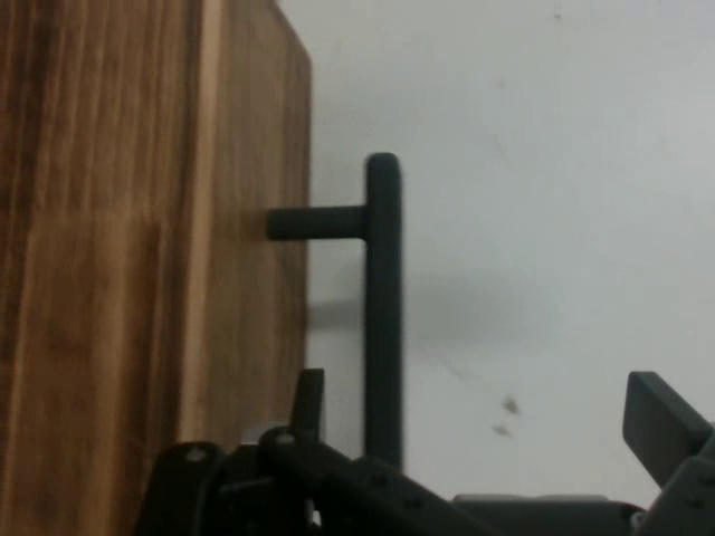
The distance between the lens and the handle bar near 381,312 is 10.2 inches.
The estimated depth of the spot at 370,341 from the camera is 10.2 inches.
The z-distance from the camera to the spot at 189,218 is 8.7 inches.
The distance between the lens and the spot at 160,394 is 8.3 inches.
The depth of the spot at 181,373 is 8.3 inches.
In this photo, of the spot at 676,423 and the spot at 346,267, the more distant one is the spot at 346,267.
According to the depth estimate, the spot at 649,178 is 12.4 inches from the camera.
